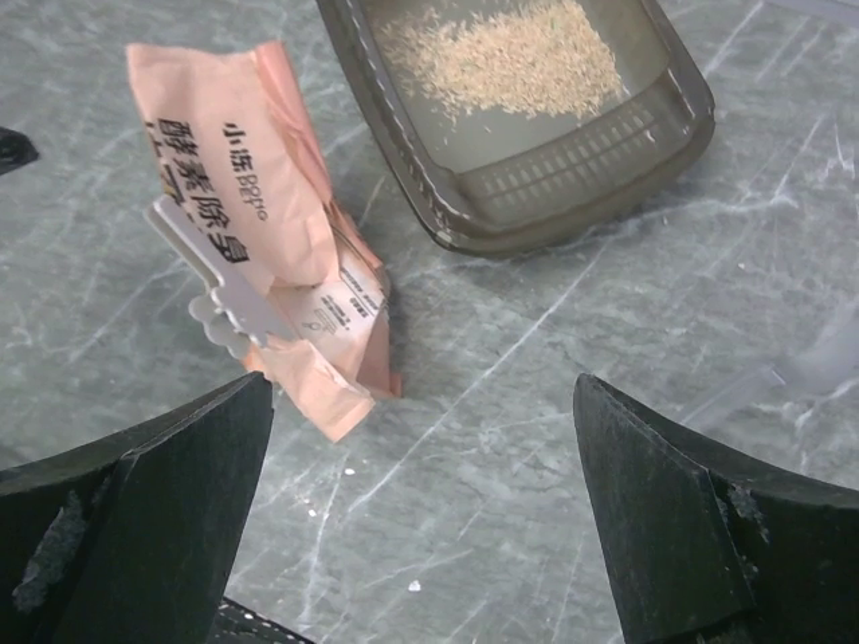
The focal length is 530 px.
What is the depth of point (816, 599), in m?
0.057
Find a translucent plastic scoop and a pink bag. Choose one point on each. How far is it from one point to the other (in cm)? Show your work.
Translucent plastic scoop: pixel (819, 369), depth ~ 44.4 cm
Pink bag: pixel (224, 117), depth ~ 35.4 cm
Gap in the image plane ~ 50.1 cm
Depth gap = 44.4 - 35.4 = 9.0 cm
Distance = sqrt(gap in the image plane**2 + depth gap**2) = sqrt(50.1**2 + 9.0**2) = 50.9 cm
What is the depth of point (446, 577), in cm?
42.7
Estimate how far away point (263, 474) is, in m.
0.452
